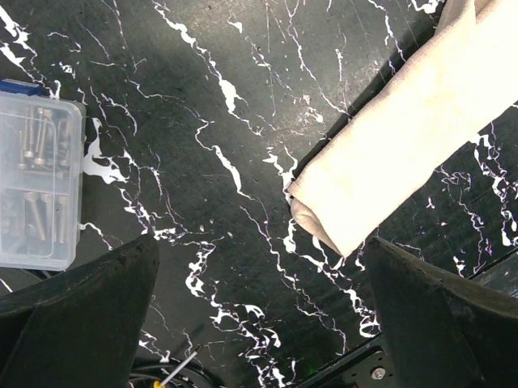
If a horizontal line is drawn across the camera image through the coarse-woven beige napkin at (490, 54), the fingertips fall below it.
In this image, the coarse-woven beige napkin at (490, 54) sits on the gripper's right.
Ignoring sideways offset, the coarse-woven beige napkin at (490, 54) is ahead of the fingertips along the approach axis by 19.7 centimeters.
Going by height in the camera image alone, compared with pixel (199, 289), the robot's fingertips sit higher.
